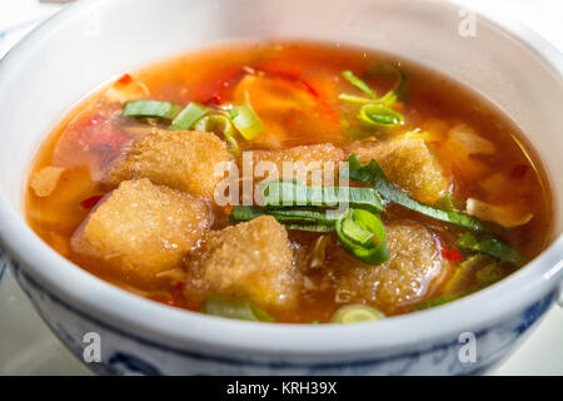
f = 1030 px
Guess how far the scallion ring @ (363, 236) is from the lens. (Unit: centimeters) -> 20.6 centimeters
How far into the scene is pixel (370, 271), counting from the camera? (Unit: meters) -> 0.204 meters
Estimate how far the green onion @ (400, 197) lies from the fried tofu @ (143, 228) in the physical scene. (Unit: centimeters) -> 5.6 centimeters
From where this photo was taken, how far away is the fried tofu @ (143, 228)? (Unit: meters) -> 0.208 meters
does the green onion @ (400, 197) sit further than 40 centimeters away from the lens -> No
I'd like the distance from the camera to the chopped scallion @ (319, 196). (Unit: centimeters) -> 21.4 centimeters
